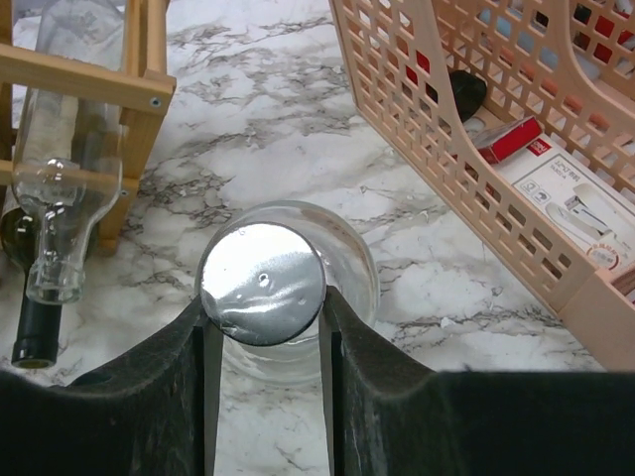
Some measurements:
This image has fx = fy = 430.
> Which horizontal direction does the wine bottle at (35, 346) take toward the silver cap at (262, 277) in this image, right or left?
right
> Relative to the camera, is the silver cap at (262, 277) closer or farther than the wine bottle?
closer
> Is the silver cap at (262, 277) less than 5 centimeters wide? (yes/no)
yes
